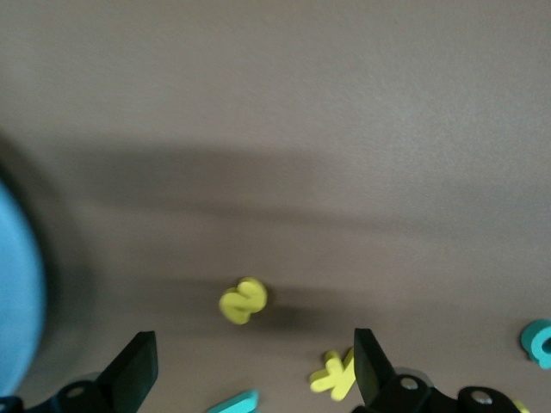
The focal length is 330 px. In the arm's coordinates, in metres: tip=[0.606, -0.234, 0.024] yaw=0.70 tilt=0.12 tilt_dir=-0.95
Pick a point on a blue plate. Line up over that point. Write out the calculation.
Blue plate: pixel (21, 267)
Spot straight below the gripper: (260, 308)
Error right in the picture ≈ -0.129 m
Error up in the picture ≈ 0.030 m
Picture right, in the arm's axes = (cos(yaw), sin(yaw)) = (cos(0.70), sin(0.70)) = (0.765, 0.644)
Picture up, in the arm's axes = (-sin(yaw), cos(yaw)) = (-0.644, 0.765)
Move = error right · picture right + error up · picture up = -0.129 · (0.765, 0.644) + 0.030 · (-0.644, 0.765) = (-0.118, -0.060) m
New position = tip + move = (0.606, -0.234) + (-0.118, -0.060) = (0.488, -0.294) m
Distance to move = √((-0.118)² + (-0.060)²) = 0.132 m
Lined up before moving (within 0.02 m)? 0.132 ≥ 0.02, so no
